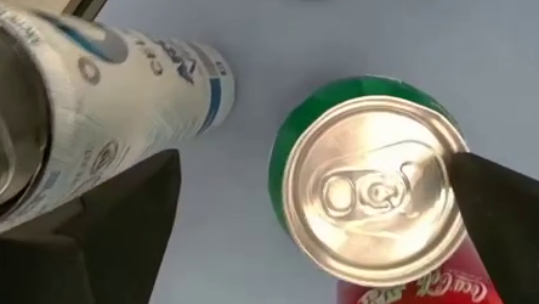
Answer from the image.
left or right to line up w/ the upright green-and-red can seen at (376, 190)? right
